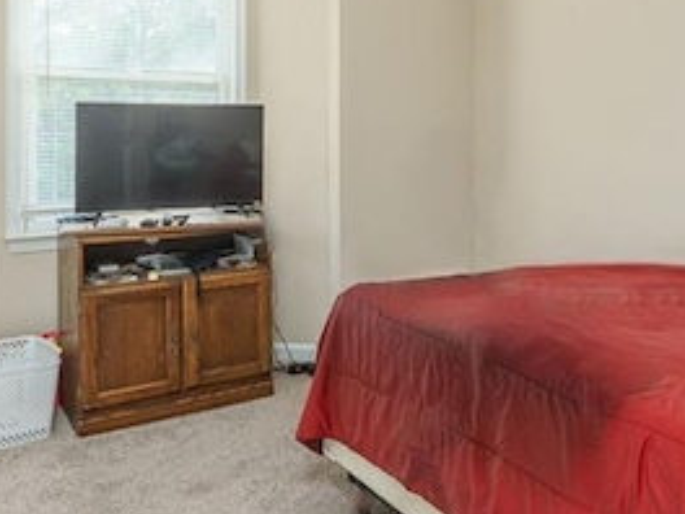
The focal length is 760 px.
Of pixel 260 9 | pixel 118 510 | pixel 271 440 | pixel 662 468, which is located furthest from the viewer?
pixel 260 9

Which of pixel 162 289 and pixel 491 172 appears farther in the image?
pixel 491 172

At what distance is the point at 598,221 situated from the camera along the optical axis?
3628 millimetres

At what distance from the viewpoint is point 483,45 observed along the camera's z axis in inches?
164

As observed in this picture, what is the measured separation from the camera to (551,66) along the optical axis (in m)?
3.75

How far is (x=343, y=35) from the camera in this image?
3847mm

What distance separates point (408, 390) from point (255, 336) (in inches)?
67.4

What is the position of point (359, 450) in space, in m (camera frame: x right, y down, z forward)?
(0.07, 0.55, 2.38)

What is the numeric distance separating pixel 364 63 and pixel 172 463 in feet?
6.85

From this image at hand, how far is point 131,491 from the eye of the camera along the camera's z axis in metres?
2.84

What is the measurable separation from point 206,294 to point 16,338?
81 centimetres

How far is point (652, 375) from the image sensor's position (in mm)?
1568

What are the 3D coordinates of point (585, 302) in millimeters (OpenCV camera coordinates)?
(733, 131, 2258)

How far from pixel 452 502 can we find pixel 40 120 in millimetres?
2659

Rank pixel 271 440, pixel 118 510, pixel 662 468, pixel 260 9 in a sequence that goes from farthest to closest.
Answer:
pixel 260 9 → pixel 271 440 → pixel 118 510 → pixel 662 468

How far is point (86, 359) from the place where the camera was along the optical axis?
336 centimetres

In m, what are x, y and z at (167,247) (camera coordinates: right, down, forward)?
(-0.82, -0.07, 3.86)

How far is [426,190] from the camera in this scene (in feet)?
13.9

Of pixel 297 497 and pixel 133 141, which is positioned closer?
pixel 297 497

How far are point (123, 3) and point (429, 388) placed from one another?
8.56 ft

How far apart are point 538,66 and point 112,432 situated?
2609mm

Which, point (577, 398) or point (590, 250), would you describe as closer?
point (577, 398)

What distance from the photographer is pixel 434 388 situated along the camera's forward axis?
206 cm
